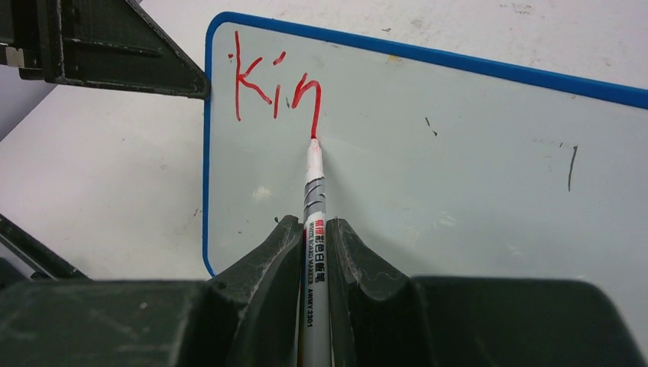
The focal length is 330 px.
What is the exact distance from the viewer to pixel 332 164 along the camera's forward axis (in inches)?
7.42

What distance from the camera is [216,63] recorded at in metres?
0.217

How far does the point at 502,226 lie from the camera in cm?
14.8

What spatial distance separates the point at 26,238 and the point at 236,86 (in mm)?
358

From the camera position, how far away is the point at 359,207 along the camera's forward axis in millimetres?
187

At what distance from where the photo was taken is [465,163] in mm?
149

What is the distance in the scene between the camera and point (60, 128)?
0.465 m

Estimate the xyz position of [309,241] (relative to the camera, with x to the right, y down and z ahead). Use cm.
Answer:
(-0.5, 2.3, 13.1)

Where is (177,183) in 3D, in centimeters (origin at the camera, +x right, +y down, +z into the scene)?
(-16.3, 0.1, 37.4)

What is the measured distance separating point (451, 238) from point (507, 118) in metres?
0.062

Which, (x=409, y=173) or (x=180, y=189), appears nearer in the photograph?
(x=409, y=173)

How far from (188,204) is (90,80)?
0.611 ft

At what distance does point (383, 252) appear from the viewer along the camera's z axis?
18.7 centimetres

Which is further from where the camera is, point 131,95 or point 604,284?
point 131,95

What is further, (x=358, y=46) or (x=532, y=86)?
(x=358, y=46)

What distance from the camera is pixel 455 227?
0.523 feet

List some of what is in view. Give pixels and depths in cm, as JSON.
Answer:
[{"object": "marker", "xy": [313, 195], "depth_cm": 15.5}, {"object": "red lettering", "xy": [277, 102], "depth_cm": 19.8}]

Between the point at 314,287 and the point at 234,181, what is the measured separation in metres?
0.142
